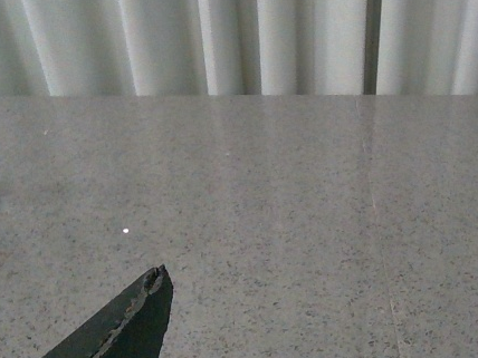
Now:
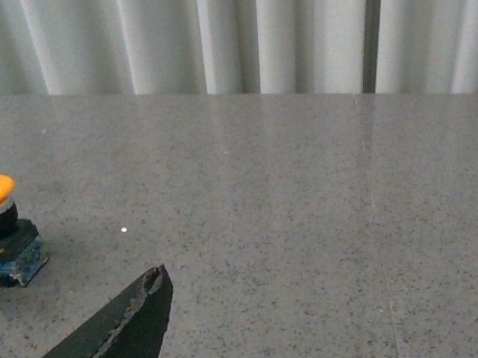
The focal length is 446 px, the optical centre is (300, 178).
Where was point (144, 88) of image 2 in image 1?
[145, 89]
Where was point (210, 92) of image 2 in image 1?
[211, 93]
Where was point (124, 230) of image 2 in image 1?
[126, 231]
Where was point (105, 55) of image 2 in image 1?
[106, 56]
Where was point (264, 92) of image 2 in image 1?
[265, 93]
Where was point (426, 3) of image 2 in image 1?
[426, 5]
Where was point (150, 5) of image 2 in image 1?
[151, 6]
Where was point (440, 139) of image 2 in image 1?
[441, 141]
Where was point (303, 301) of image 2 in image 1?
[304, 302]
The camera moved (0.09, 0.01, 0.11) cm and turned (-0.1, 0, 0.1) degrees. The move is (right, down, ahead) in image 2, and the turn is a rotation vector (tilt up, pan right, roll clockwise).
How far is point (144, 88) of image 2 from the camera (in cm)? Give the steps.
In image 1: (145, 89)
Lens distortion: small
With the camera's turn undone = (145, 89) rotated by (0.1, 0, -0.1) degrees = (145, 88)
Shift in x = 145 − 144 = 1 px, too small to triangulate
Depth ≈ 70.7 cm
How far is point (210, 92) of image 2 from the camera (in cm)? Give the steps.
In image 1: (211, 93)
Lens distortion: small
With the camera's turn undone = (211, 93) rotated by (0.1, 0, -0.1) degrees = (211, 92)
Shift in x = 211 − 210 = 1 px, too small to triangulate
Depth ≈ 70.6 cm
